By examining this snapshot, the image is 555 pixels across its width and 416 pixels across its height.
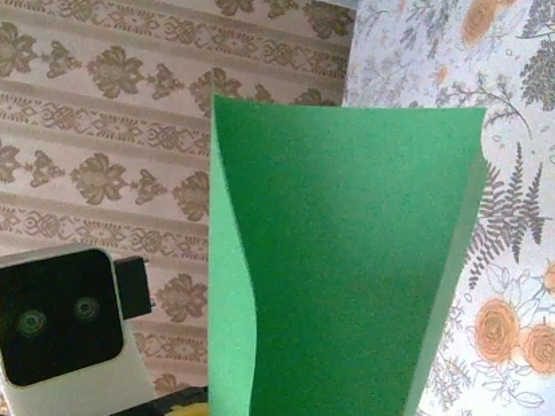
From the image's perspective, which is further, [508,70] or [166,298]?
[166,298]

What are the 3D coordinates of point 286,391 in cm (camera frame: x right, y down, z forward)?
(0.2, 3.4, 9.5)

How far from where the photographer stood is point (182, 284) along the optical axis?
710mm

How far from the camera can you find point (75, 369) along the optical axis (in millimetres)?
170

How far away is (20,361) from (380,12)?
0.562 metres

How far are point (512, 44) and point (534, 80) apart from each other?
0.041m

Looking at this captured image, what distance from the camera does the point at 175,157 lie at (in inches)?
27.85

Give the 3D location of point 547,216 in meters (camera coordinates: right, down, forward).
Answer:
(0.155, 0.005, 0.311)

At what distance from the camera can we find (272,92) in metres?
0.738

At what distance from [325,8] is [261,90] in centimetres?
14.8

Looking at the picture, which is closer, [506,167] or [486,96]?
[506,167]

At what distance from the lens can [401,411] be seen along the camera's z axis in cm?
9.9

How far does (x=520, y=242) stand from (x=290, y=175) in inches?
10.94

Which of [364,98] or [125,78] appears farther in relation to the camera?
[125,78]

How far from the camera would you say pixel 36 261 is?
16.4cm

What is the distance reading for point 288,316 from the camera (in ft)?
0.306

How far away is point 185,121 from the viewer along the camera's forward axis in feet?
2.330

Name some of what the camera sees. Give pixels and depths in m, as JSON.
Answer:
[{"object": "paper", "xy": [347, 289], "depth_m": 0.094}]
